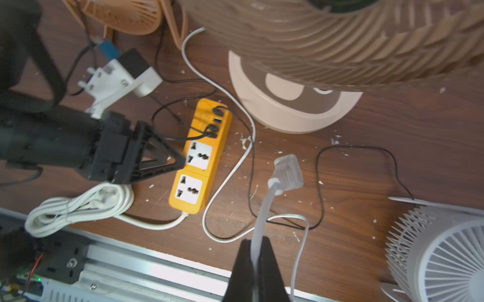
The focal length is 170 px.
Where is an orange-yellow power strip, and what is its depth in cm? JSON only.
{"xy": [202, 151], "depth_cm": 25.0}
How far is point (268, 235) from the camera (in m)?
0.27
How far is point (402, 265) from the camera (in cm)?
20.0
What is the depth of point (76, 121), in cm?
16.3
